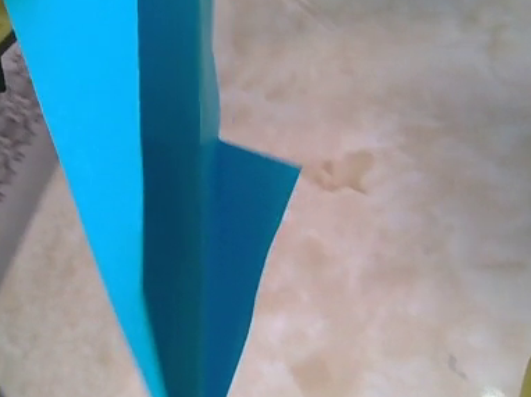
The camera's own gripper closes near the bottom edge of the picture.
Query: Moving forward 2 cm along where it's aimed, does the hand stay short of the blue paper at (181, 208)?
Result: Yes
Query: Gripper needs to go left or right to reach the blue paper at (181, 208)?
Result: Left
